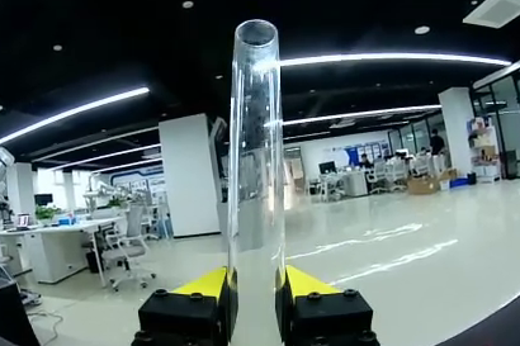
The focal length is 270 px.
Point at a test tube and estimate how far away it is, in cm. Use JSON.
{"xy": [256, 269], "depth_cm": 10.3}
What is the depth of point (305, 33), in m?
3.049
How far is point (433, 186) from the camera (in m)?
5.186
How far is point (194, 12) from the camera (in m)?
2.330
